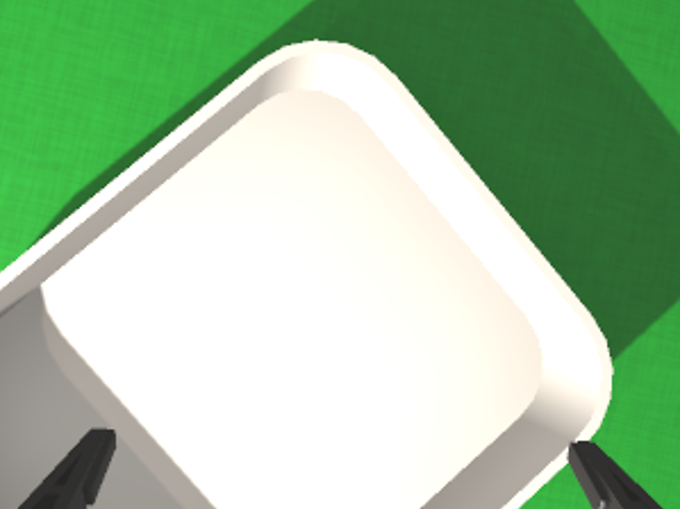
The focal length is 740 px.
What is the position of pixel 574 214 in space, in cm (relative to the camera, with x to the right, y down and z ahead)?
(9.3, -1.6, 30.0)

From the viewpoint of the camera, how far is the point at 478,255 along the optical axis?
0.287 meters

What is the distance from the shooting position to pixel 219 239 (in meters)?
0.273

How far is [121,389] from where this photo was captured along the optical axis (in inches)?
10.41

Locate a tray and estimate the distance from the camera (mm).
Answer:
(246,396), 272 mm

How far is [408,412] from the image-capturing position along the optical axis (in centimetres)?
28.2

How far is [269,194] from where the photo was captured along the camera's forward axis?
277 mm

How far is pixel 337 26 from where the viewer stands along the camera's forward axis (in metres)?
0.287

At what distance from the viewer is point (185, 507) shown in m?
0.267

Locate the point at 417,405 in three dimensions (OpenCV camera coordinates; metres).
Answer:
(0.030, 0.058, 0.283)

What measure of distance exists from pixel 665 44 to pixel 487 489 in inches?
7.58

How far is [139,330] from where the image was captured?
0.266m
